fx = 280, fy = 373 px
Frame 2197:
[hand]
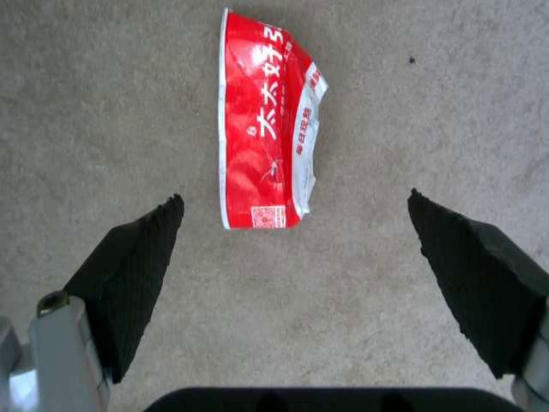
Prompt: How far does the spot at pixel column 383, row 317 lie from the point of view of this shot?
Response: 42.1cm.

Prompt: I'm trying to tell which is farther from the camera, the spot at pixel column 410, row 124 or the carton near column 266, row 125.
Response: The spot at pixel column 410, row 124.

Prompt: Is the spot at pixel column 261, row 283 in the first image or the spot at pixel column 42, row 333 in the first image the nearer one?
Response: The spot at pixel column 42, row 333 in the first image.

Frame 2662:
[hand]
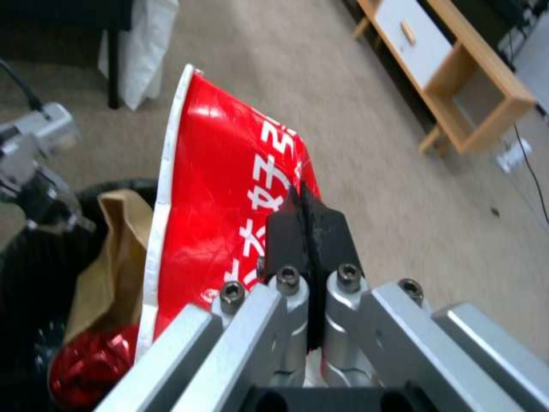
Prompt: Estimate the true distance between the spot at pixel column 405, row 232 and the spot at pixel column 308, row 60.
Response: 76.8cm.

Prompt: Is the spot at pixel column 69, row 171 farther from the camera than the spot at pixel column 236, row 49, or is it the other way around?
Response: The spot at pixel column 236, row 49.

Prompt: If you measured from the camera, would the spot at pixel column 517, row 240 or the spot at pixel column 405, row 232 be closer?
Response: The spot at pixel column 405, row 232.

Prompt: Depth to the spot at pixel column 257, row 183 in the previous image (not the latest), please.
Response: 29.4cm.

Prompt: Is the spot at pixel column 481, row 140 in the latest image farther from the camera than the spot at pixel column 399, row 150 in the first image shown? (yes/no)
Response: Yes.

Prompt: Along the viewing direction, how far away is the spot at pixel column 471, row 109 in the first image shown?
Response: 32.7cm.

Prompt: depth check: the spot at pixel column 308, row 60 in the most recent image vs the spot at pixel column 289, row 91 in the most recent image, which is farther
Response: The spot at pixel column 308, row 60 in the most recent image.

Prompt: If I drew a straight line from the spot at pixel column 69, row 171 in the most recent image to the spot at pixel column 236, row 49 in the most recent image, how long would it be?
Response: 74.8cm.

